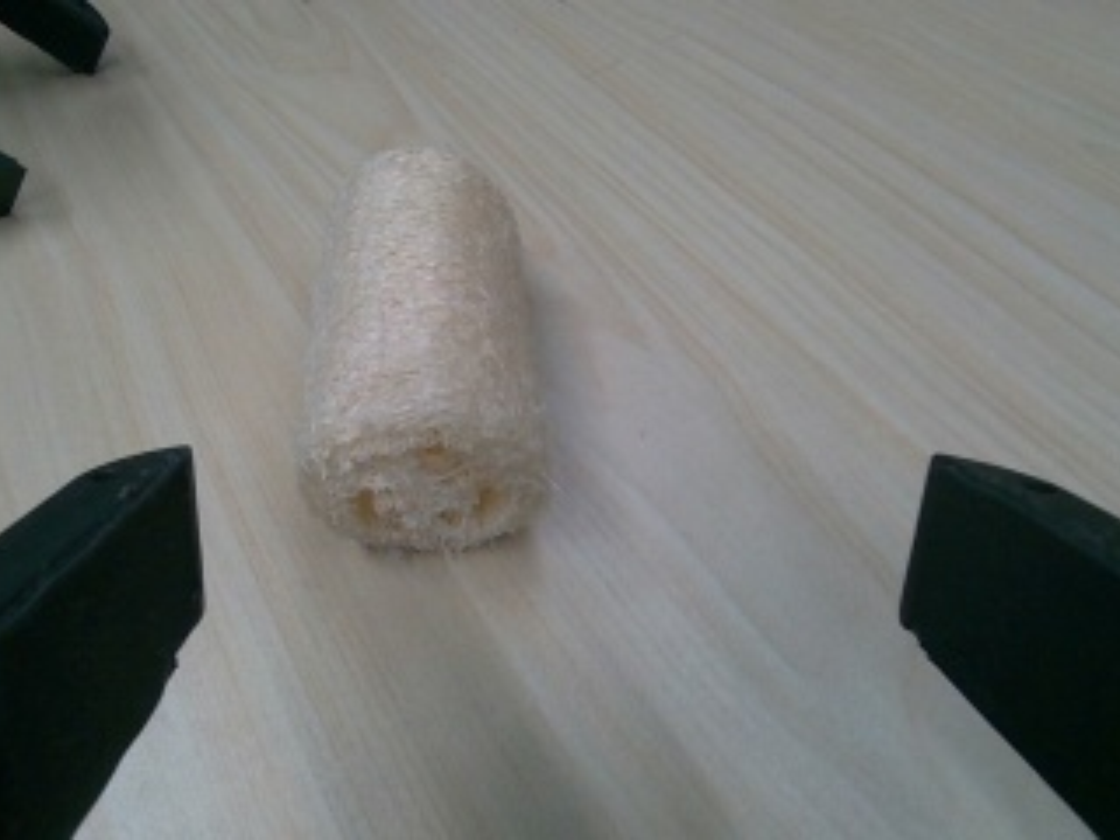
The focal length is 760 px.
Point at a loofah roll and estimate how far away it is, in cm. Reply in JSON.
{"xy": [421, 428], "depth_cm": 12.8}
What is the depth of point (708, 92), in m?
0.26
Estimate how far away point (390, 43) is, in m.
0.29
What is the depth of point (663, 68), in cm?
26.7
